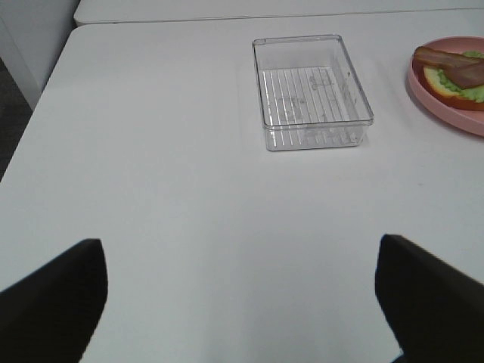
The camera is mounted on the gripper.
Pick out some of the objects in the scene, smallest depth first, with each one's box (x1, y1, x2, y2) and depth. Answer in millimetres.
1. pink plate: [408, 36, 484, 136]; 470 mm
2. sandwich with bacon: [414, 47, 484, 111]; 517 mm

